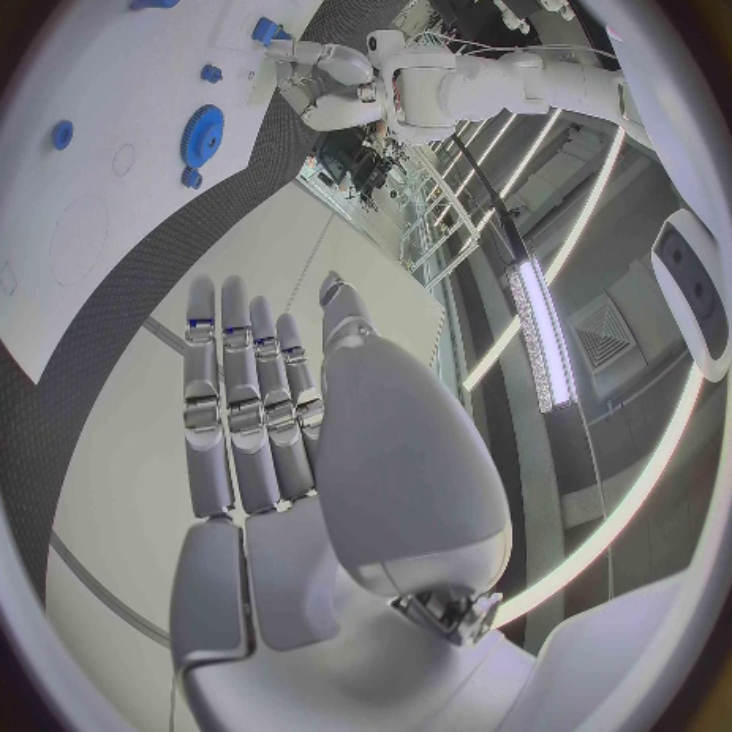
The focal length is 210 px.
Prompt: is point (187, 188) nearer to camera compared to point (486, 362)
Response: yes

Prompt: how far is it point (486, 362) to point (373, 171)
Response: Close to 1.78 m.

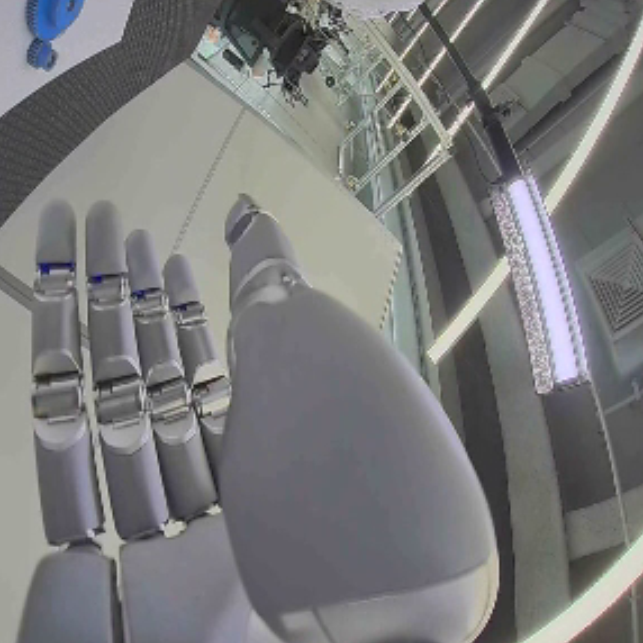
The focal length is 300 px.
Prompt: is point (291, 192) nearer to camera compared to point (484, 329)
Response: yes

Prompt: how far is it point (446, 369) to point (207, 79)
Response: Close to 2.48 m.

